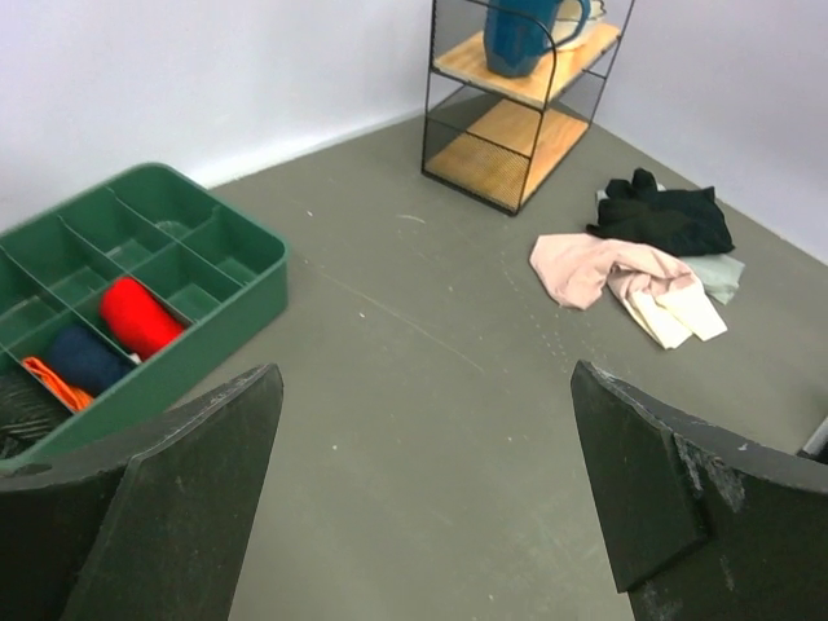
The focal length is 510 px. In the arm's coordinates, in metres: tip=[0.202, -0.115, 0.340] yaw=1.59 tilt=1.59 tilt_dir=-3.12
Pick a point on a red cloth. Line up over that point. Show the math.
Red cloth: at (139, 322)
Going straight down, the gripper lands at: (397, 608)
Offset right in the image ≈ -0.251 m
Offset up in the image ≈ 0.212 m
Image right, in the arm's axes = (cos(yaw), sin(yaw)) = (cos(1.59), sin(1.59)) = (-0.019, 1.000)
Image up, in the arm's axes = (-sin(yaw), cos(yaw)) = (-1.000, -0.019)
Move = offset right · image right + offset up · image up = -0.251 · (-0.019, 1.000) + 0.212 · (-1.000, -0.019) = (-0.207, -0.255) m
New position = tip + move = (0.202, -0.115) + (-0.207, -0.255) = (-0.005, -0.370) m
Distance to move = √((-0.207)² + (-0.255)²) = 0.328 m
Lined up already (within 0.02 m)? 0.328 ≥ 0.02, so no
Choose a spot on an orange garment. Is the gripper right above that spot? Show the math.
Orange garment: at (75, 400)
Going straight down, the gripper lands at: (397, 608)
Offset right in the image ≈ -0.283 m
Offset up in the image ≈ 0.137 m
Image right, in the arm's axes = (cos(yaw), sin(yaw)) = (cos(1.59), sin(1.59)) = (-0.019, 1.000)
Image up, in the arm's axes = (-sin(yaw), cos(yaw)) = (-1.000, -0.019)
Move = offset right · image right + offset up · image up = -0.283 · (-0.019, 1.000) + 0.137 · (-1.000, -0.019) = (-0.132, -0.286) m
New position = tip + move = (0.202, -0.115) + (-0.132, -0.286) = (0.070, -0.401) m
Distance to move = √((-0.132)² + (-0.286)²) = 0.315 m
Lined up (within 0.02 m)? 0.315 ≥ 0.02, so no
